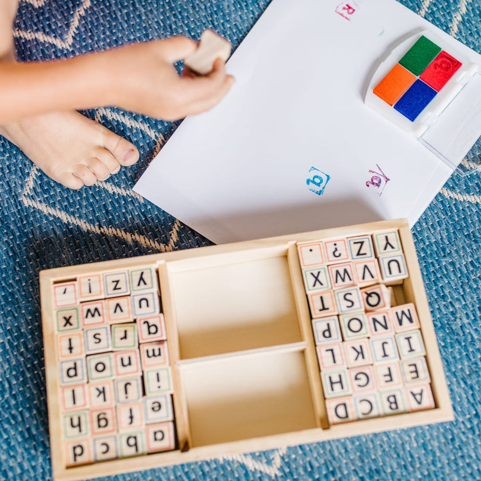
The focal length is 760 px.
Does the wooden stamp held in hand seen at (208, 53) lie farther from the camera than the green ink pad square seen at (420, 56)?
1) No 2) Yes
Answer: 1) No
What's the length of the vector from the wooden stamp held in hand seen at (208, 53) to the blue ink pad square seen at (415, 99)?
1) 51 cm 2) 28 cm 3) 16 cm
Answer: 3) 16 cm
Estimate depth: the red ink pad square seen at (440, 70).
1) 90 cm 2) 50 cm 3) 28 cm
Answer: 2) 50 cm
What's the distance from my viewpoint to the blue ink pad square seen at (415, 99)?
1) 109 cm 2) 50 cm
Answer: 2) 50 cm
